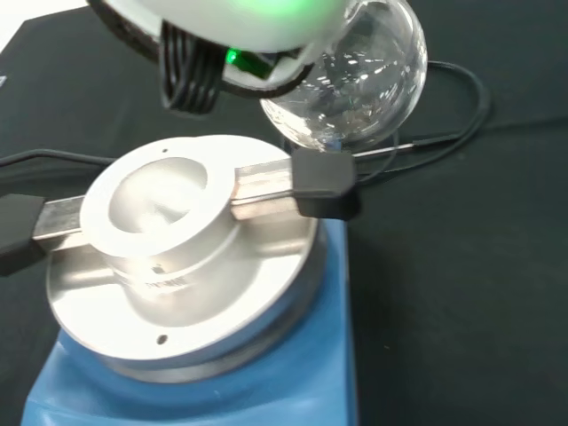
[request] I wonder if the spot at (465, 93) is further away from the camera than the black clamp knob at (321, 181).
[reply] yep
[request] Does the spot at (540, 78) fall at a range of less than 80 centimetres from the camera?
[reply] yep
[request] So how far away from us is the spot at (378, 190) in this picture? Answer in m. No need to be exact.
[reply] Estimated at 0.39 metres.
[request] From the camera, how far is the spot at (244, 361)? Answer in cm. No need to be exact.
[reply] It's about 25 centimetres away.
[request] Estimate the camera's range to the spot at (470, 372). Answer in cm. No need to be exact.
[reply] It's roughly 29 centimetres from the lens.
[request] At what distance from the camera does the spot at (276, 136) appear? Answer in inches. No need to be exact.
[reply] It's 18 inches away.
